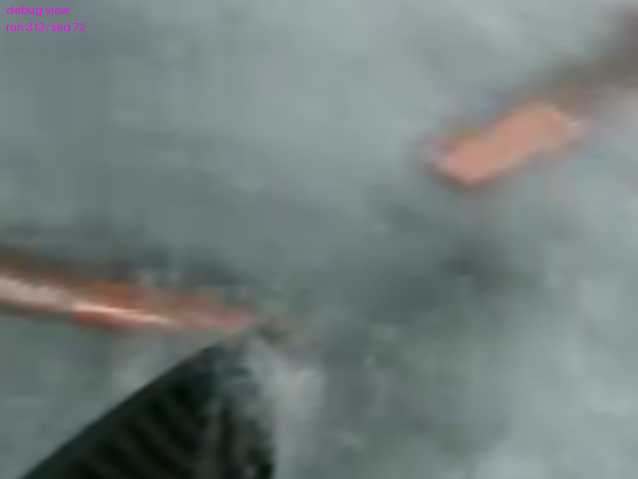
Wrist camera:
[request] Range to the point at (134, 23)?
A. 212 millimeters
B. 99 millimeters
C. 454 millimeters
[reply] A
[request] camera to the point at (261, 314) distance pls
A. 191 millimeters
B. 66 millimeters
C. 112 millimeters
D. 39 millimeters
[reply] A
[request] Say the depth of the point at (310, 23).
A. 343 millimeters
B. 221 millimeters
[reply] B
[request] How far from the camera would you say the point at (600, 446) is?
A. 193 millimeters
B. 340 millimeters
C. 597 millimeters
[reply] A
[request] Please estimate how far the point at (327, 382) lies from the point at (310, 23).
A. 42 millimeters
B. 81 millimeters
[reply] B
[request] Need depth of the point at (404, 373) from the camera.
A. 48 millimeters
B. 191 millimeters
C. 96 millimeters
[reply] B
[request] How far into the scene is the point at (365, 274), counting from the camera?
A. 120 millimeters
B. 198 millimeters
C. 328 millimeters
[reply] B
